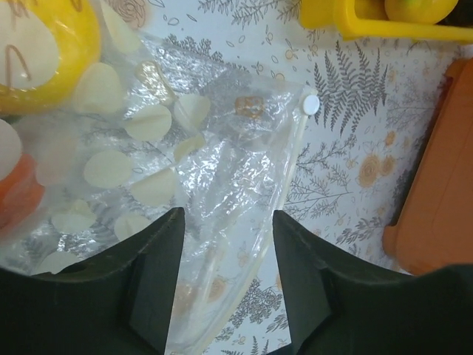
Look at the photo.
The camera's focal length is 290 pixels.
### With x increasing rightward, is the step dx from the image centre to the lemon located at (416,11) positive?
yes

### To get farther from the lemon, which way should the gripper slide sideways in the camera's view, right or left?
left

